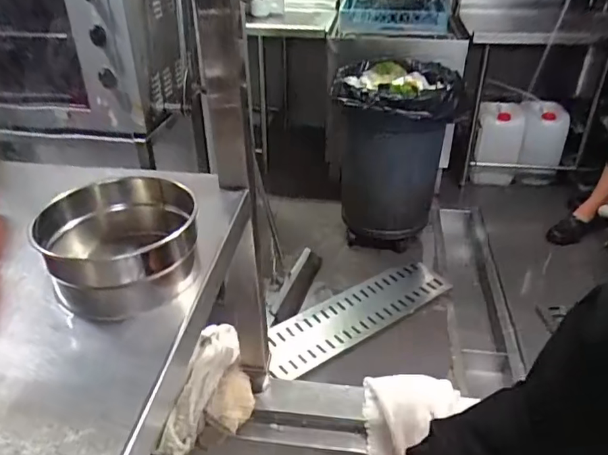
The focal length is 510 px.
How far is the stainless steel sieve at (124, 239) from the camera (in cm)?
36.9
